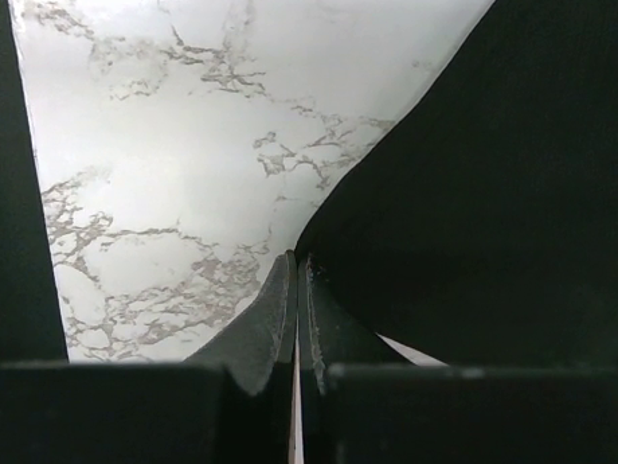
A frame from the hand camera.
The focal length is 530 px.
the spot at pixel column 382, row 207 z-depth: 0.15 m
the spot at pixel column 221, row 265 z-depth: 0.15 m
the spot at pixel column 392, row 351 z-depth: 0.09 m
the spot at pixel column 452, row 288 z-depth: 0.17 m
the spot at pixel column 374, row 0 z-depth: 0.12 m
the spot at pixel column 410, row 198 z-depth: 0.15 m
